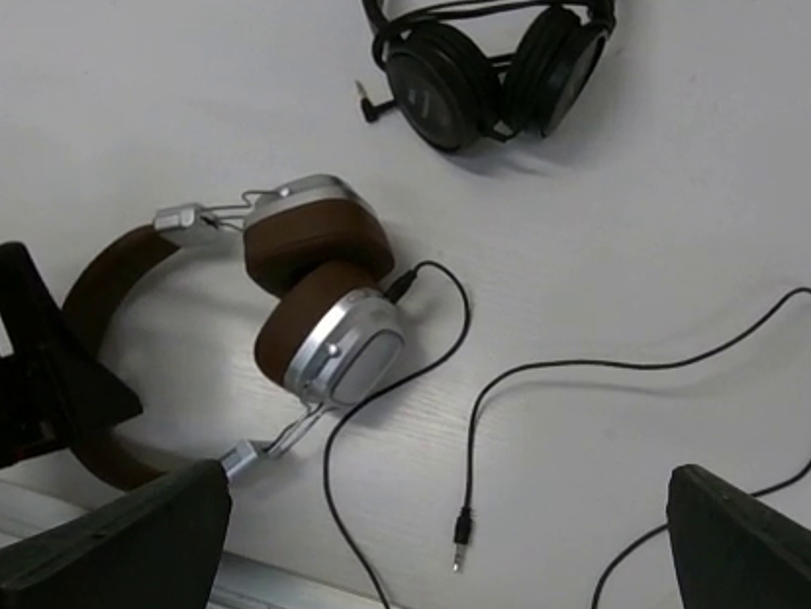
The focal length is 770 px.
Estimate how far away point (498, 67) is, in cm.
41.2
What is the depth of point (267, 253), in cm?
38.4
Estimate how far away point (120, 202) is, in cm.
47.7
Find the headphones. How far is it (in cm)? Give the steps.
Pixel: (449, 93)
Edge pixels: (375, 35), (608, 35)
Apparent size = 608 - 375 = 233 px
Real size ≈ 12.7 cm
Depth = focal length × real size / apparent size = 770 × 12.7 / 233 = 42.0 cm
